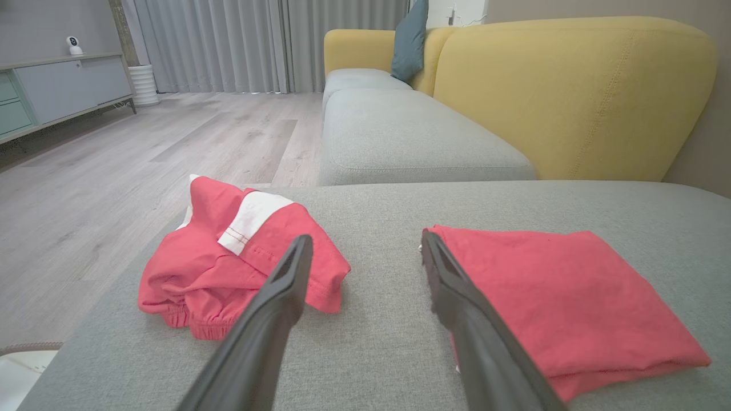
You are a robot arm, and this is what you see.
<question>Depth to the point at (486, 310), please. Measure in mm.</question>
<answer>roughly 71 mm</answer>
<question>the point at (391, 150) vs the point at (497, 101), which is further away</question>
<answer>the point at (497, 101)</answer>
<question>I'm trying to figure out how much farther back the point at (381, 47) is than the point at (314, 172). Any idea? Measure in mm.</question>
<answer>roughly 1104 mm</answer>
<question>If I'm looking through this camera, how far away is the point at (566, 168)? Measure in mm.</question>
<answer>roughly 698 mm</answer>
<question>What's the z-distance of the point at (277, 64) from the camera? Measure in mm.</question>
<answer>roughly 3285 mm</answer>
